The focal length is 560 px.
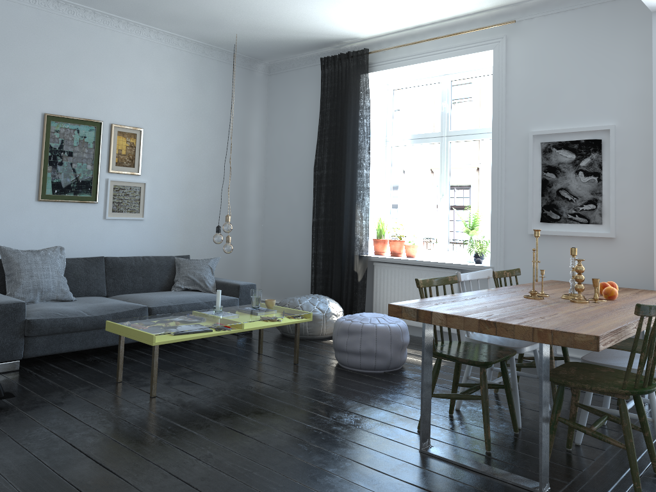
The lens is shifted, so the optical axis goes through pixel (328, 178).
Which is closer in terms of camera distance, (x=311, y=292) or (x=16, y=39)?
(x=16, y=39)

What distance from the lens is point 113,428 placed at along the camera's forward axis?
2969 millimetres

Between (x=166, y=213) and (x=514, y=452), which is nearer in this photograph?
(x=514, y=452)

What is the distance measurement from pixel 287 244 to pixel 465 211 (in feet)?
7.30

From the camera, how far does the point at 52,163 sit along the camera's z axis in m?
5.28

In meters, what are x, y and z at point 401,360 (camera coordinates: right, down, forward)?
(0.56, 1.40, 4.33)

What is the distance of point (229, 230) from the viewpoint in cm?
412

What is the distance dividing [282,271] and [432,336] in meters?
4.15

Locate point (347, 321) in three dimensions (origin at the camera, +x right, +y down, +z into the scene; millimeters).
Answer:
(152, 1115, 4393)

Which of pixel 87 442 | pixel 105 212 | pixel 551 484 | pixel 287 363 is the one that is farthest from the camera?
pixel 105 212

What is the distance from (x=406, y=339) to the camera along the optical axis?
438 centimetres

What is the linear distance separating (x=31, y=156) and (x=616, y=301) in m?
4.85

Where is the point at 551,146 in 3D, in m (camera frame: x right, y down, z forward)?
(1.90, -0.28, 4.80)

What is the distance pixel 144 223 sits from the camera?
5.96m

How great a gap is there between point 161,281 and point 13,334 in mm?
1749

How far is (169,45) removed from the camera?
6.23m

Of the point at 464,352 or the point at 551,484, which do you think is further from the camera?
the point at 464,352

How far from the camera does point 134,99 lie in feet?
19.4

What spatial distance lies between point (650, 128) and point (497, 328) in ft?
8.91

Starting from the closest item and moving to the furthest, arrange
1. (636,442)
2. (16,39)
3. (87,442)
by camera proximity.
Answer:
(87,442), (636,442), (16,39)

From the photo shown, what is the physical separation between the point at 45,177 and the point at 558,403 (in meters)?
4.63

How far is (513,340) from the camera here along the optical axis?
3.44 m

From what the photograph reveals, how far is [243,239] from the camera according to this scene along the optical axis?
6.95 metres
